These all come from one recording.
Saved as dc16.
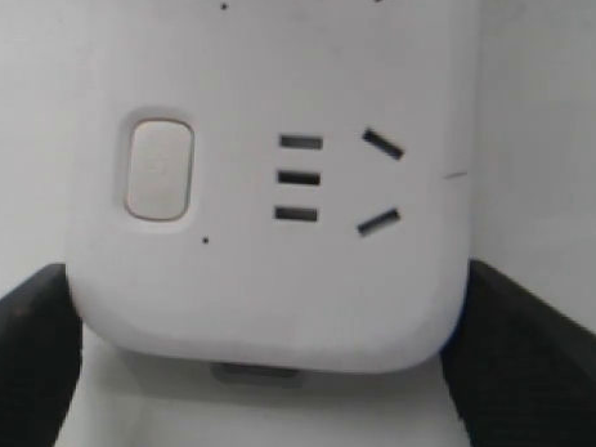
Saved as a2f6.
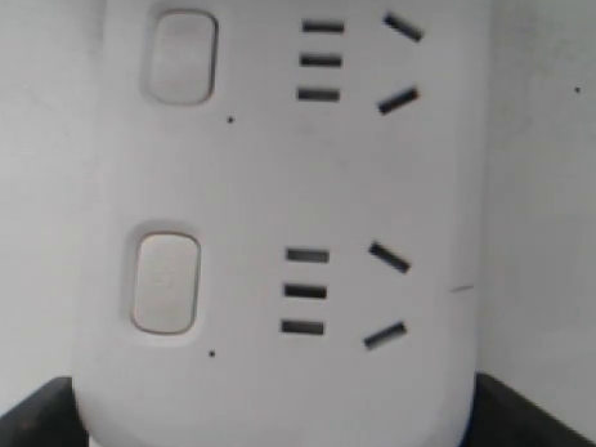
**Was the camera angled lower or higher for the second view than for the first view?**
higher

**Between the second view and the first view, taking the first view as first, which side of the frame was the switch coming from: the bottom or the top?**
the top

